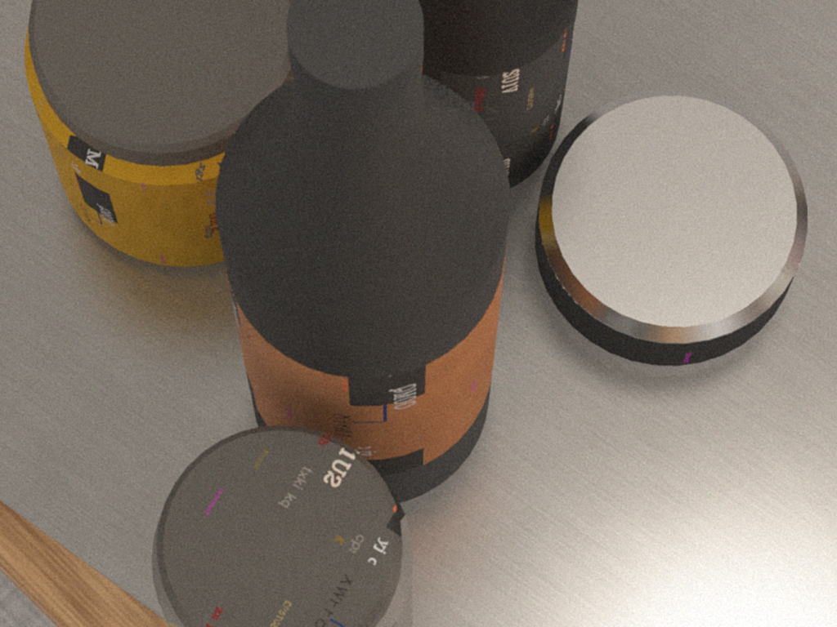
- 3D distance between the can at [669, 227] and the jar at [150, 110]: 172 millimeters
- the bottle at [367, 245] depth estimate: 685 millimeters
- depth at the jar at [150, 110]: 818 millimeters
- distance from camera to the can at [669, 227]: 881 millimeters
